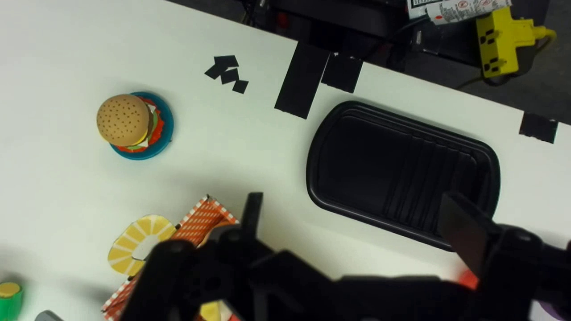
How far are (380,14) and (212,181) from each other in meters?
0.35

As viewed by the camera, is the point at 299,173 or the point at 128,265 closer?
the point at 128,265

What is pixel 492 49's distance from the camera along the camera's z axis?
45.5 centimetres

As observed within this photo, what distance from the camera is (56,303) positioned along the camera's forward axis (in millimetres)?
477

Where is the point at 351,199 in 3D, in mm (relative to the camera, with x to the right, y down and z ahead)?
(92, 54, 466)

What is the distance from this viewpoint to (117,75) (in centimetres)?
49.1

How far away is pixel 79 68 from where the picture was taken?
0.49m

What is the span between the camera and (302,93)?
480 millimetres

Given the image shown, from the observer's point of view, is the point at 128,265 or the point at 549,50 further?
the point at 549,50

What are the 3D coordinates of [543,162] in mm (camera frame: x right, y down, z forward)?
(361, 0, 461)

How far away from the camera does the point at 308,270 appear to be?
0.09 metres

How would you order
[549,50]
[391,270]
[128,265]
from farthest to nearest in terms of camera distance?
[549,50]
[391,270]
[128,265]

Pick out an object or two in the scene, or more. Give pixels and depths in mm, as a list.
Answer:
- blue plate (165,133): 473 mm
- toy burger (122,119): 419 mm
- black baking tray (366,165): 468 mm

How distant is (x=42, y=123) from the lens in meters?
0.49

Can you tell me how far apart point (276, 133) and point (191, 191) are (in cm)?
15.0

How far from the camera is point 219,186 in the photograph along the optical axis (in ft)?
1.56

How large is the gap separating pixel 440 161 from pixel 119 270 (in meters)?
0.43
